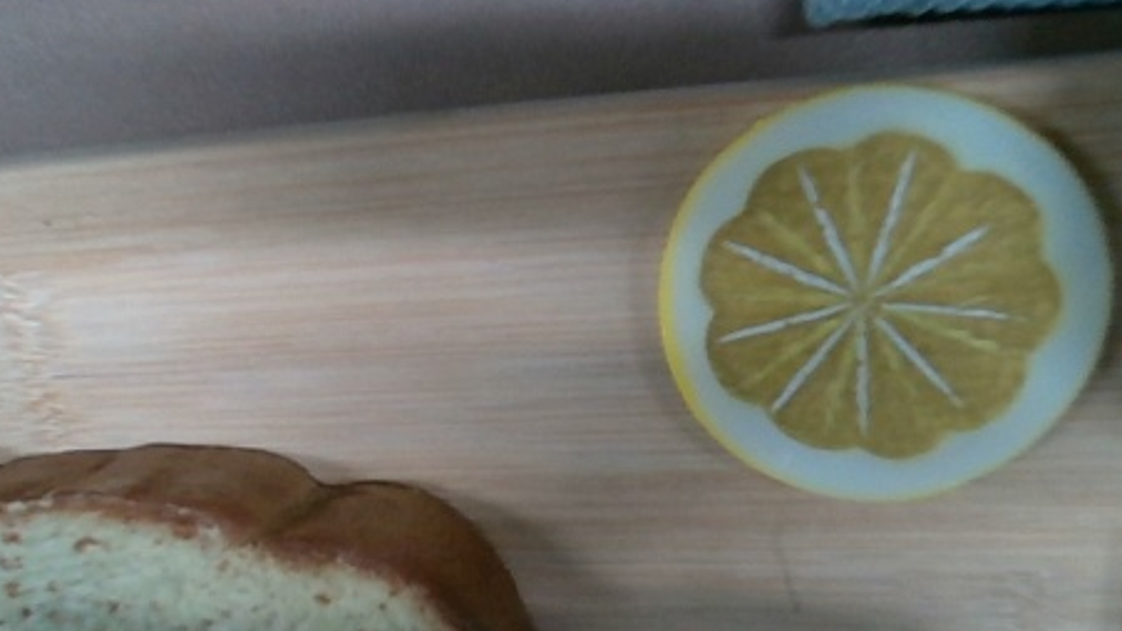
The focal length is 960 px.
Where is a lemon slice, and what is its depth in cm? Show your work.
Location: (892, 286)
Edges: (661, 291), (1110, 291)
Apparent size = 1110 - 661 = 449 px
Real size: about 5.8 cm
Distance = focal length * real size / apparent size = 960 * 5.8 / 449 = 12.4 cm
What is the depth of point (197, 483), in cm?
15.5
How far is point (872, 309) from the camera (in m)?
0.130
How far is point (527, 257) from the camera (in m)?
0.141
